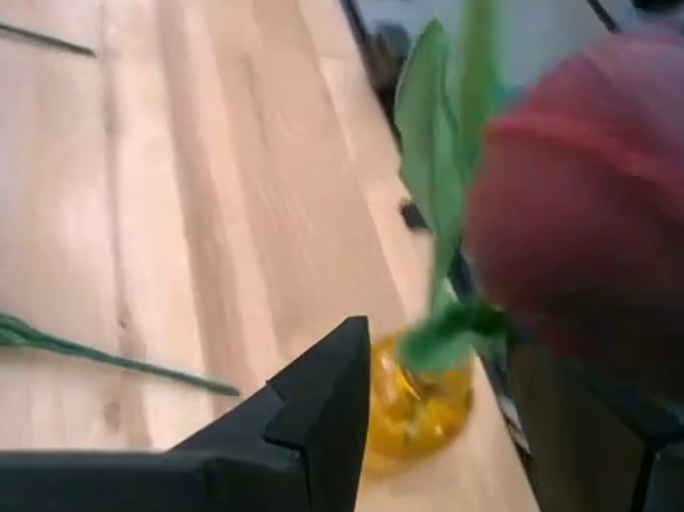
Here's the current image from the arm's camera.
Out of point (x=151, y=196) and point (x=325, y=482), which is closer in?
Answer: point (x=325, y=482)
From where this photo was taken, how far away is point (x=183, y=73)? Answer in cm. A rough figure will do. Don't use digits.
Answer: forty-seven centimetres
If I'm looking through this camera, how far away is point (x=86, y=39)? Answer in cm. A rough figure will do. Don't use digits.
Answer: forty-seven centimetres
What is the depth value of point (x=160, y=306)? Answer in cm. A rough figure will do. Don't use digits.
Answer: thirty-six centimetres
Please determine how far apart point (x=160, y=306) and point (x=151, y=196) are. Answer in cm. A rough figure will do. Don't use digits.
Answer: nine centimetres
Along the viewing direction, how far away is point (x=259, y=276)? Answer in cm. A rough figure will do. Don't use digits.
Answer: thirty-eight centimetres
